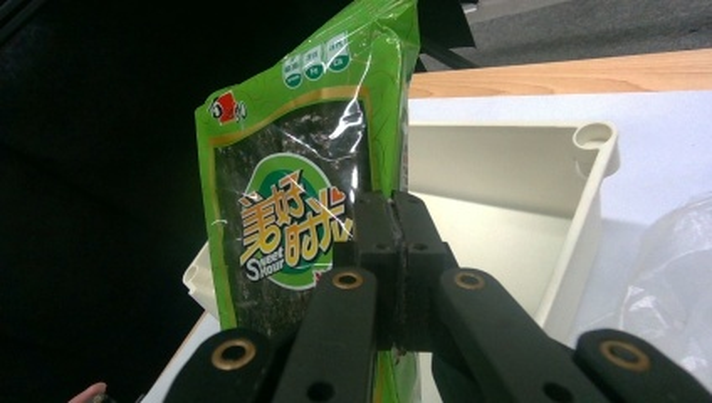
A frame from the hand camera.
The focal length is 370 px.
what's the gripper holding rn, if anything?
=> a green snack packet
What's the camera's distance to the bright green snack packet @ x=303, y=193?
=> The depth is 145 mm.
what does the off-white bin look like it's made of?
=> plastic
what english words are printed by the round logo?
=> Sweet Hour
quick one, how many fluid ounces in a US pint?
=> 16 fluid ounces
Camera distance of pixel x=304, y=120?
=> 147 mm, roughly.
